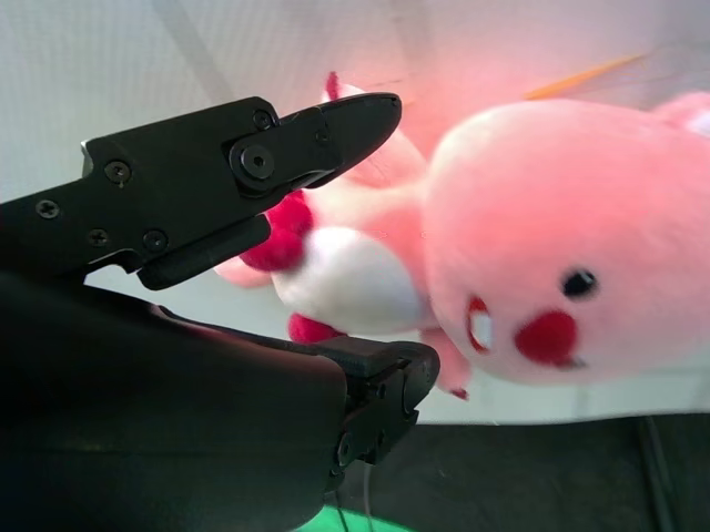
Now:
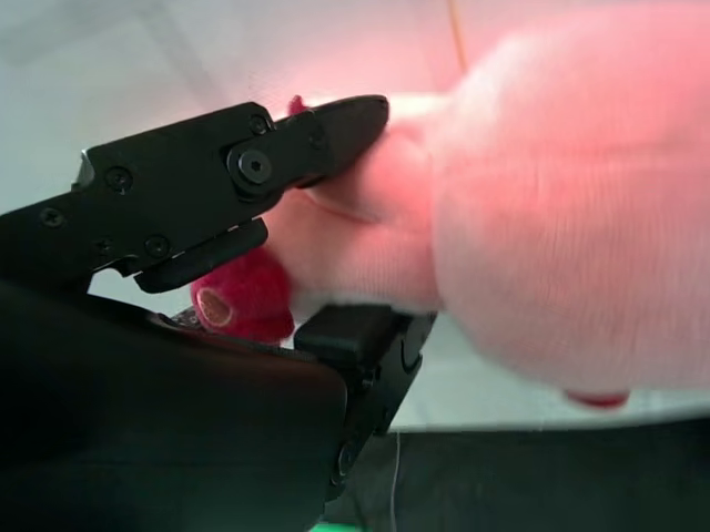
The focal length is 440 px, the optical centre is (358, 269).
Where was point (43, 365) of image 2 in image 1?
on the gripper
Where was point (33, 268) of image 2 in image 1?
on the gripper
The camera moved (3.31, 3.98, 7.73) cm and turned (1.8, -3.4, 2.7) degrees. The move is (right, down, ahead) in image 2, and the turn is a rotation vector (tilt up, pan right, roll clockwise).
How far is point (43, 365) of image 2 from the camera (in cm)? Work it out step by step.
Same point in image 1: it moves with the camera, so can't triangulate
Depth by eye: about 5.1 cm
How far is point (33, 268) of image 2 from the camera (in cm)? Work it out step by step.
Same point in image 1: it moves with the camera, so can't triangulate
Depth by eye: about 6.2 cm
